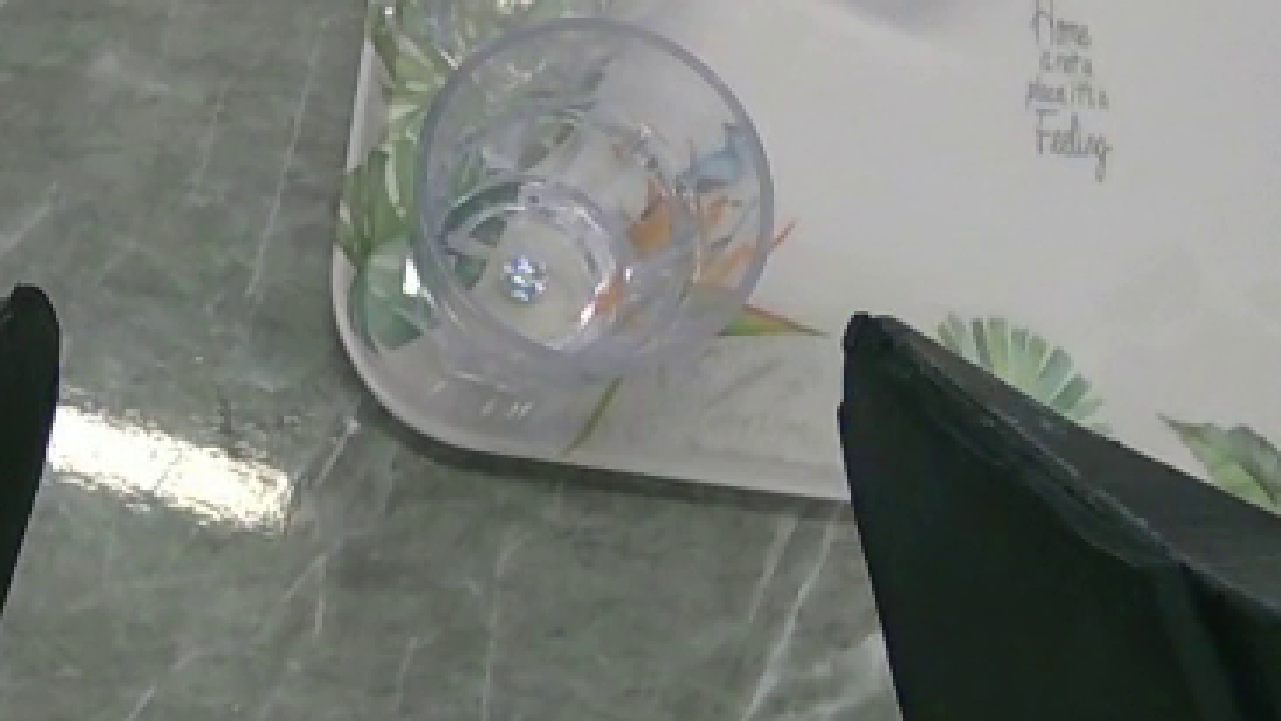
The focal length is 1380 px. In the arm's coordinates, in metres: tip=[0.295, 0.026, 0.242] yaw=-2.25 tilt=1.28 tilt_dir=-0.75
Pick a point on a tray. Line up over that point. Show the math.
Tray: pixel (1107, 166)
Going straight down, the gripper lands at: (266, 570)
Offset right in the image ~ 0.263 m
Offset up in the image ~ 0.137 m
Image right, in the arm's axes = (cos(yaw), sin(yaw)) = (cos(-2.25), sin(-2.25)) = (-0.628, -0.778)
Image up, in the arm's axes = (-sin(yaw), cos(yaw)) = (0.778, -0.628)
Move = offset right * image right + offset up * image up = 0.263 * (-0.628, -0.778) + 0.137 * (0.778, -0.628) = (-0.059, -0.291) m
New position = tip + move = (0.295, 0.026) + (-0.059, -0.291) = (0.236, -0.265) m
Distance to move = sqrt((-0.059)**2 + (-0.291)**2) = 0.297 m
Lined up already (within 0.02 m)? 0.297 >= 0.02, so no
